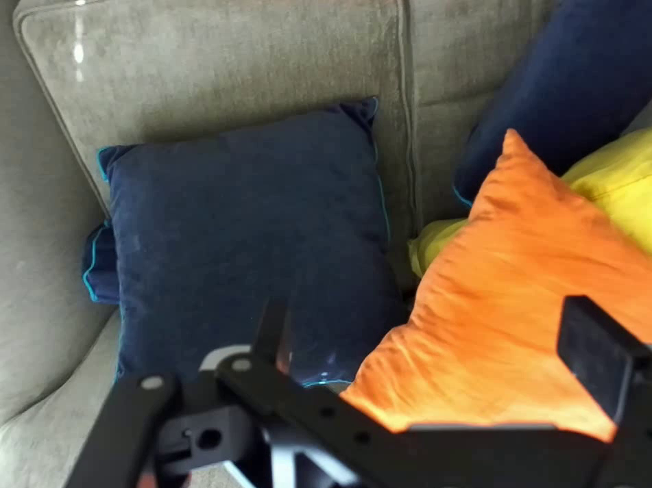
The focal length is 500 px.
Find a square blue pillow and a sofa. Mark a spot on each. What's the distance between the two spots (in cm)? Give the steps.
Square blue pillow: pixel (254, 239), depth ≈ 63.3 cm
Sofa: pixel (212, 74), depth ≈ 73.9 cm
Gap in the image plane ≈ 25.6 cm
Depth gap = 73.9 - 63.3 = 10.6 cm
Straight-line distance = √(gap in the image plane² + depth gap²) = √(25.6² + 10.6²) = 27.7 cm
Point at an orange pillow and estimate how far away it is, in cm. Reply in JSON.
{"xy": [528, 294], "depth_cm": 49.2}
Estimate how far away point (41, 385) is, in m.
0.87
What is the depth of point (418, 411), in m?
0.51
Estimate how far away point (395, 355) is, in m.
0.54
